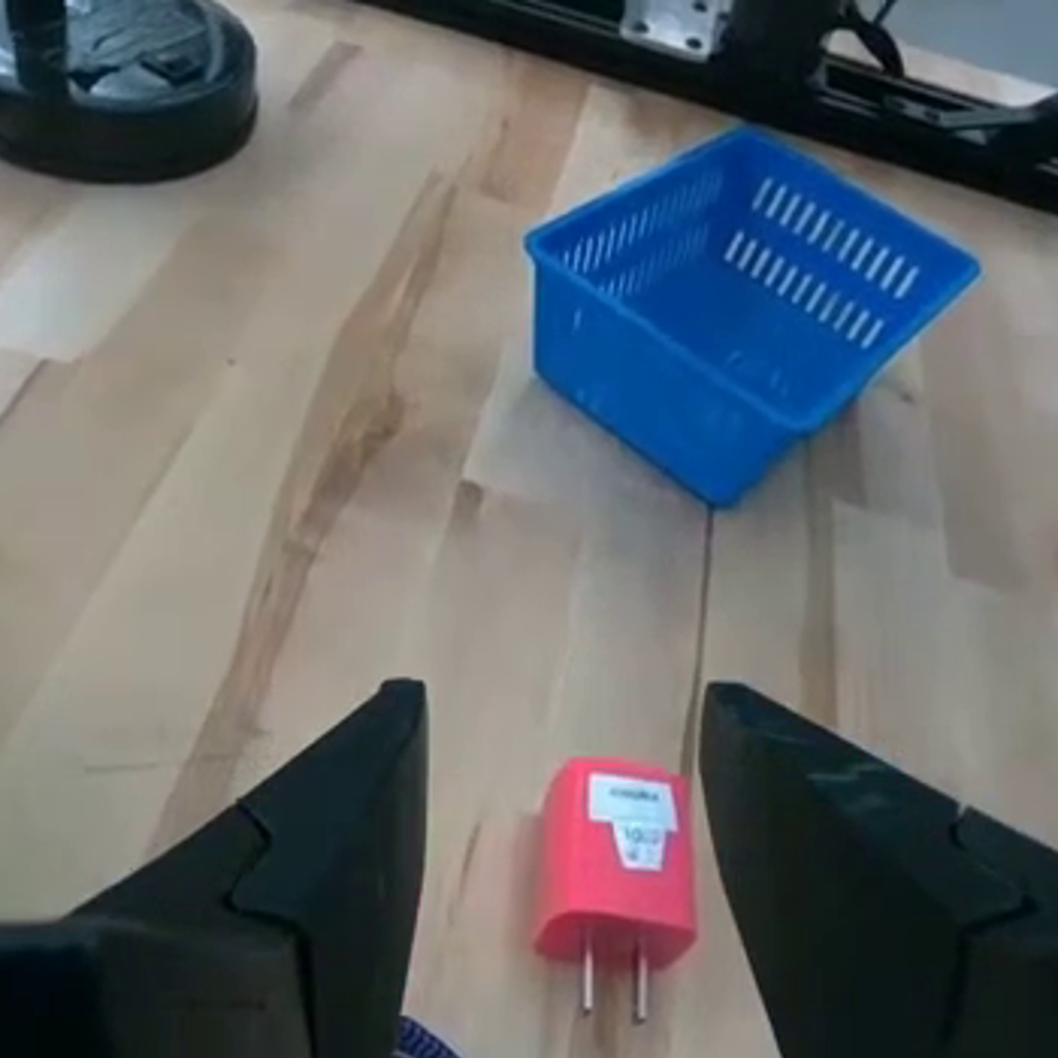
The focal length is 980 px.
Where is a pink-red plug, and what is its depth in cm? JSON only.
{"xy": [609, 866], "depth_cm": 21.3}
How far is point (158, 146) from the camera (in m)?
0.387
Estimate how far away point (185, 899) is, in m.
0.060
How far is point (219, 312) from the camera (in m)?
0.352
